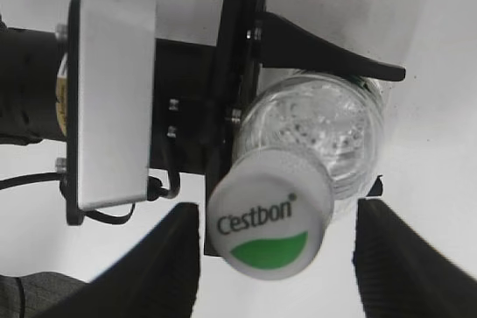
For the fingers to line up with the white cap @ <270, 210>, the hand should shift 0.2 centimeters to the left.
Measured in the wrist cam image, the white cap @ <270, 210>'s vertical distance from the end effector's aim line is 1.3 centimeters up.
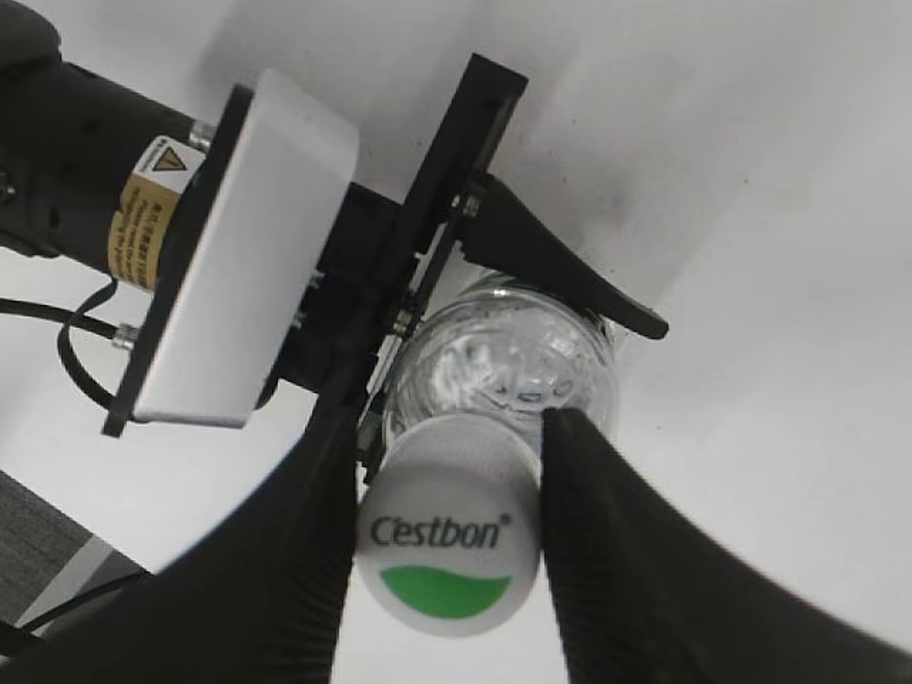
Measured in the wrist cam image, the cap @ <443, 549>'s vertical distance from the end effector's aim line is 0.6 centimeters down.
